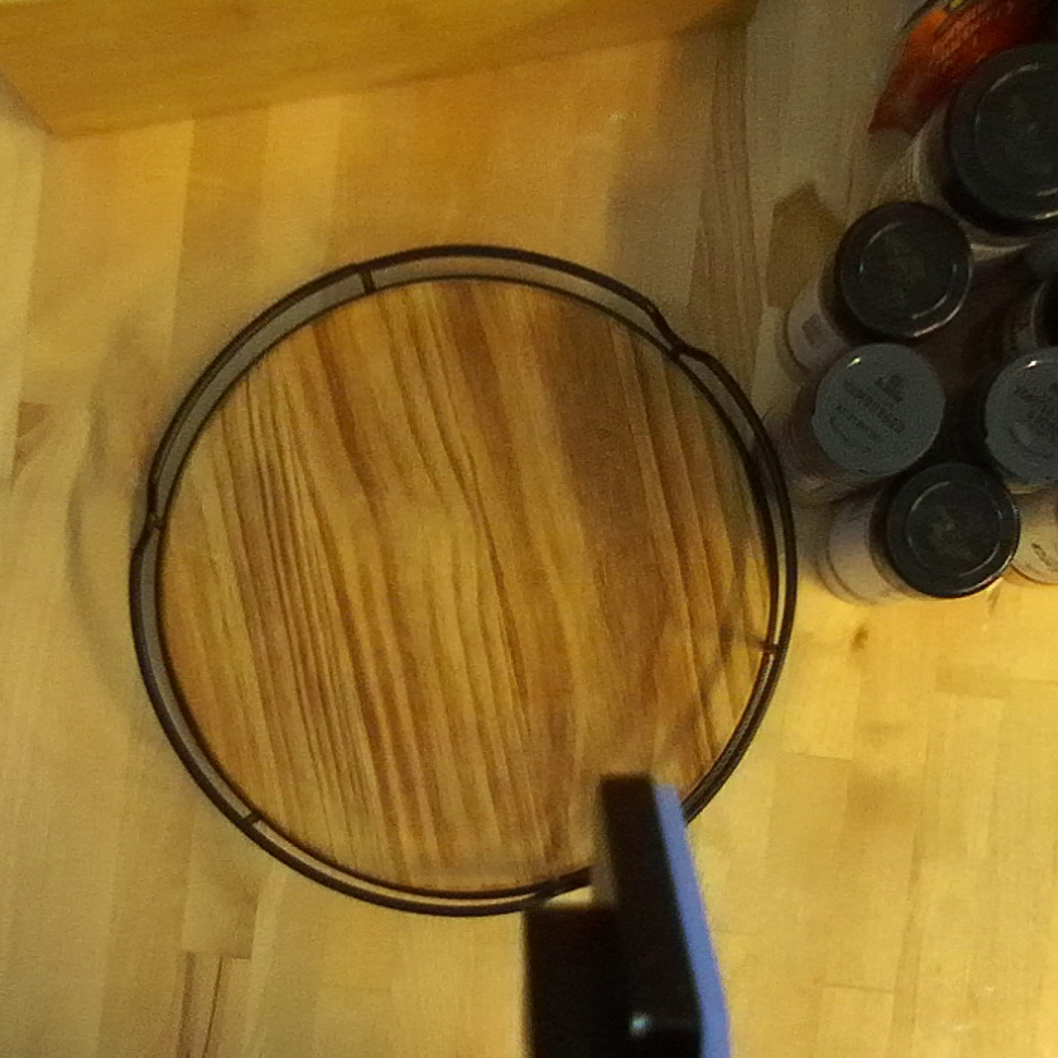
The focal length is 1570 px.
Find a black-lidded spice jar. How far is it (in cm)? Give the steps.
Location: (925, 531)
Edge pixels: (912, 472), (922, 596)
Span in pixels = √((922 - 912)² + (596 - 472)²) = 124 px
Physical span ≈ 3.9 cm
Distance = focal length · physical span / span in pixels = 1570 · 3.9 / 124 = 49.4 cm
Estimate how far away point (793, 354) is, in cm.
58.5
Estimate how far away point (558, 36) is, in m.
0.568
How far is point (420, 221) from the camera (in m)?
0.605
